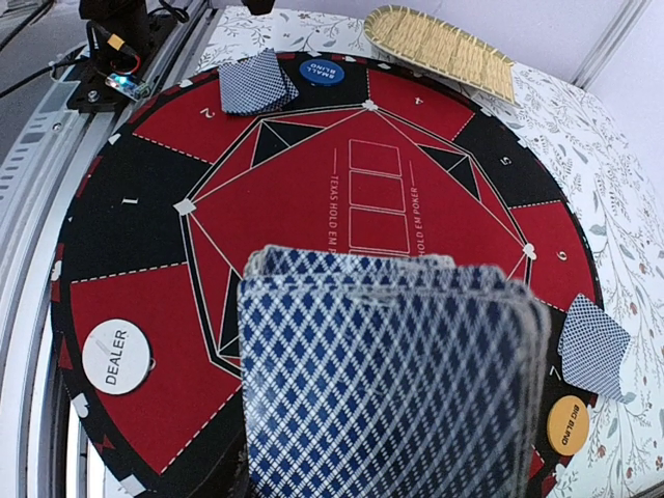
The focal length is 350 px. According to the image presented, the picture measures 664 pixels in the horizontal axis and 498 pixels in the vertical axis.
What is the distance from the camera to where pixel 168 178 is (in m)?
0.250

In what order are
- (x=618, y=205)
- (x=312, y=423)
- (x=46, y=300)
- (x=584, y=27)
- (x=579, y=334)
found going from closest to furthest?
1. (x=312, y=423)
2. (x=46, y=300)
3. (x=579, y=334)
4. (x=618, y=205)
5. (x=584, y=27)

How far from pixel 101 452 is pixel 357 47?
1.559 ft

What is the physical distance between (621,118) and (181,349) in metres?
0.758

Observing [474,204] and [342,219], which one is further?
[474,204]

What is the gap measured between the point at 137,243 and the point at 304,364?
8.18 inches

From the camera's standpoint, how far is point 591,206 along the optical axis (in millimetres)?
343

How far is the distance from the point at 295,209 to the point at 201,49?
254 millimetres

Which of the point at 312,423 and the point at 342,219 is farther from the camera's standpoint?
the point at 342,219

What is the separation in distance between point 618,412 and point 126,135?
0.509 metres

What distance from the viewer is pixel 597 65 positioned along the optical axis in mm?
506

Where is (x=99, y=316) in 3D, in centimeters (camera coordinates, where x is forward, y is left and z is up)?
(19.0, 15.1, -4.5)

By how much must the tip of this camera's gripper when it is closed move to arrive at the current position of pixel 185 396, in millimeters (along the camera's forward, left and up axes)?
(88, 88, -36)

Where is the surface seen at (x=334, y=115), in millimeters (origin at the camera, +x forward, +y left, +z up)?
(318, -1, 123)

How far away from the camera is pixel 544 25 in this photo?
0.476 meters

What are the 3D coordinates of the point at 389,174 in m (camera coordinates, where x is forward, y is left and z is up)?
(0.292, -0.047, 0.061)

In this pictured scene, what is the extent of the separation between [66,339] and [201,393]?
0.099 meters

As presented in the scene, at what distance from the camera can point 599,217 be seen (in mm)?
338

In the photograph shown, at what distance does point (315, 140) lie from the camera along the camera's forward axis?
0.972 ft

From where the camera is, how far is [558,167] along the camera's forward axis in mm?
363

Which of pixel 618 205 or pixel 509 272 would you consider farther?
pixel 618 205

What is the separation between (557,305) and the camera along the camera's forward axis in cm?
26.2

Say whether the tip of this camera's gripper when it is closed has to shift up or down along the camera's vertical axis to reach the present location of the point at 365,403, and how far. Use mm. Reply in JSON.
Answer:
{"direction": "up", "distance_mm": 24}

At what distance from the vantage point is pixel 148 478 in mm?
153

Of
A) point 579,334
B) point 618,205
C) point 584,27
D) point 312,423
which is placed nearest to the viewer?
point 312,423

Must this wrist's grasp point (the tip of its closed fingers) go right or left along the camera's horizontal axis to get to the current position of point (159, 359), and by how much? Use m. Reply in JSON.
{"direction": "left", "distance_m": 0.107}

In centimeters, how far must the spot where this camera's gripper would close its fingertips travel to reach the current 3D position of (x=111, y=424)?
15.9
